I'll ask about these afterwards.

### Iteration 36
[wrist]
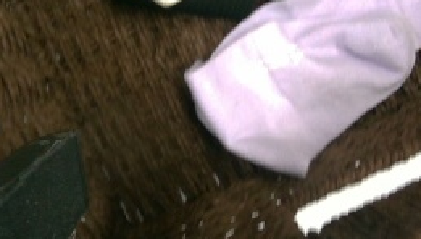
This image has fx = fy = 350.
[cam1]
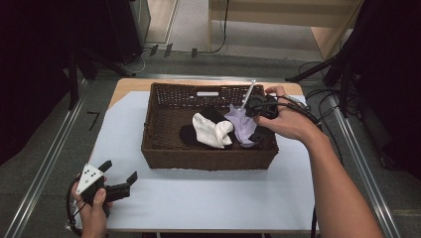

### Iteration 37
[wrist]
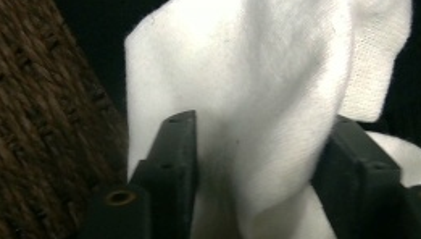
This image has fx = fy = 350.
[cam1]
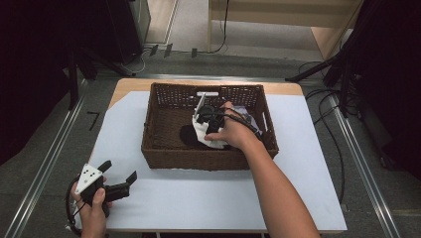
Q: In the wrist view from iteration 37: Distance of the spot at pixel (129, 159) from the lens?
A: 0.126 metres
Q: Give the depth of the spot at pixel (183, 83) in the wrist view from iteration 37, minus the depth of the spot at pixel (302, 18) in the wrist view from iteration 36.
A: -0.098 metres
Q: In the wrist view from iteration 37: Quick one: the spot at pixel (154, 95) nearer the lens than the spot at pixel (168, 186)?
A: no
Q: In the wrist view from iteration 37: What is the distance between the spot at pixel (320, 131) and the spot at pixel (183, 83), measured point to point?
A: 0.043 metres
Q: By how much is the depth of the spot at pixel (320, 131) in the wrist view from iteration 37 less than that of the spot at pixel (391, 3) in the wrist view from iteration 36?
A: 0.123 metres
